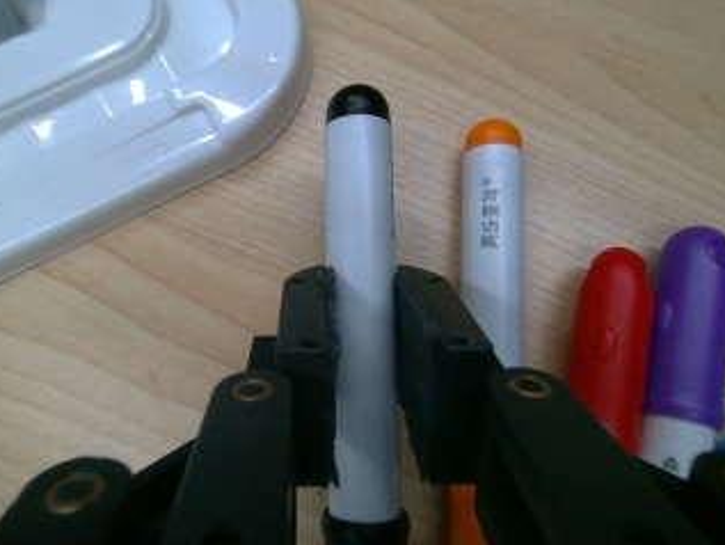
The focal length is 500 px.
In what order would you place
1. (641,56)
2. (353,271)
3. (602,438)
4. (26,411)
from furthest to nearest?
(641,56) > (26,411) > (353,271) > (602,438)

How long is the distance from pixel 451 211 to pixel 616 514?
9.6 cm

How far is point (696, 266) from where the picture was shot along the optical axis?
12.2 cm

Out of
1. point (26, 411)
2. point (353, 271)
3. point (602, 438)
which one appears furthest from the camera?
point (26, 411)

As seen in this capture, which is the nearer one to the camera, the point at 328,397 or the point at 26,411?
the point at 328,397

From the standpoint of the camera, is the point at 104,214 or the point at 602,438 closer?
the point at 602,438

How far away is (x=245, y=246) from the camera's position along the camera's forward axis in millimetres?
133

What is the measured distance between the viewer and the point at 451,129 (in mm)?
144

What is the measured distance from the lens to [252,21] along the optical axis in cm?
13.7

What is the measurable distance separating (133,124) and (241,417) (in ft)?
0.34

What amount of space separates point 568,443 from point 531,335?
7.3cm

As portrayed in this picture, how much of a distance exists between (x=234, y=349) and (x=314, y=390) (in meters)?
0.06

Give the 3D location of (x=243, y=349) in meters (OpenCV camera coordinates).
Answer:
(-0.031, 0.020, 0.127)

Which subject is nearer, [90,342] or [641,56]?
[90,342]

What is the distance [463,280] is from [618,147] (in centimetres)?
6.3

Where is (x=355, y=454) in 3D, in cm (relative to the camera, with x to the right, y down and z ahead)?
(-0.1, 3.2, 8.7)

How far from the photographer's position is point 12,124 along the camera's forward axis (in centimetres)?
13.0

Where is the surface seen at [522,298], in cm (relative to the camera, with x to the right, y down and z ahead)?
(3.8, 0.6, 12.1)

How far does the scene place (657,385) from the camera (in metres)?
0.12

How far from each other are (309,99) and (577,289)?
91 millimetres

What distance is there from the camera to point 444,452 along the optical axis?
0.250 feet

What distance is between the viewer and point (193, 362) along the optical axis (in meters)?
0.12

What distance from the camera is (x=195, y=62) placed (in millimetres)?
137
